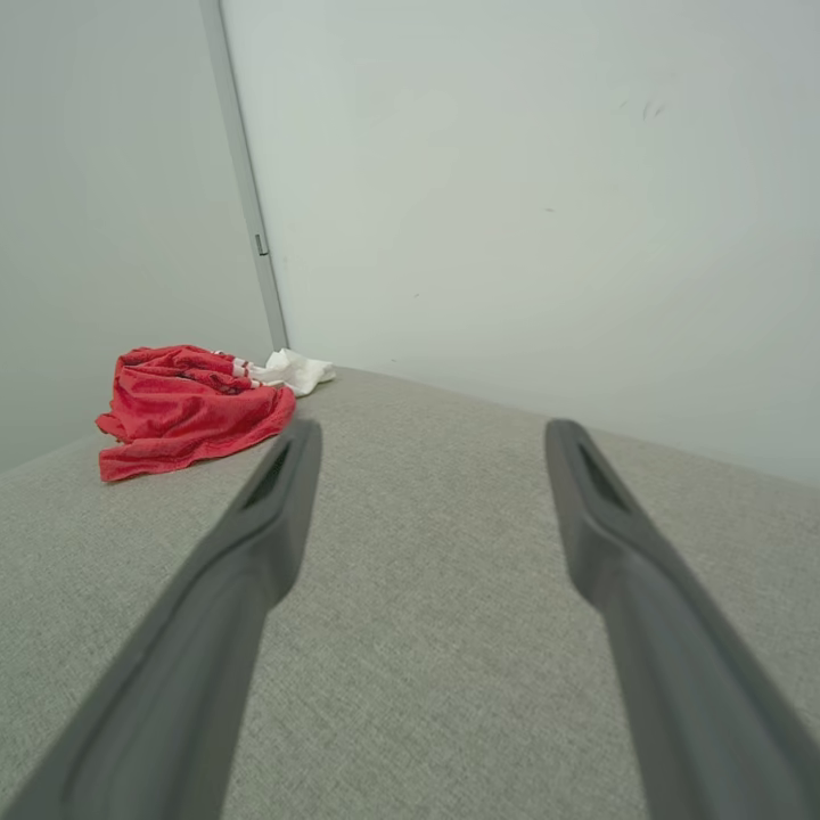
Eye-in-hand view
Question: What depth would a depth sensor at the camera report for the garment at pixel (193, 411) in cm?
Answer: 45.1 cm

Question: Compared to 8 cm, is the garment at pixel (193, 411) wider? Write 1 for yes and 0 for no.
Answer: 1

